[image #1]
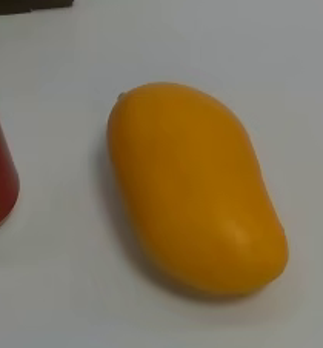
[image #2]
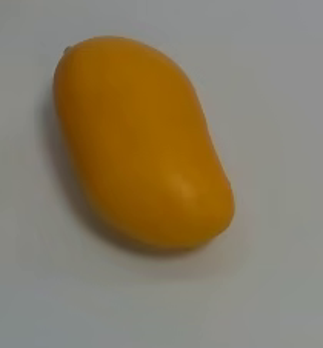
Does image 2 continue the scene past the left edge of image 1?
No

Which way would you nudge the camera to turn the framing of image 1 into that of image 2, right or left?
Right

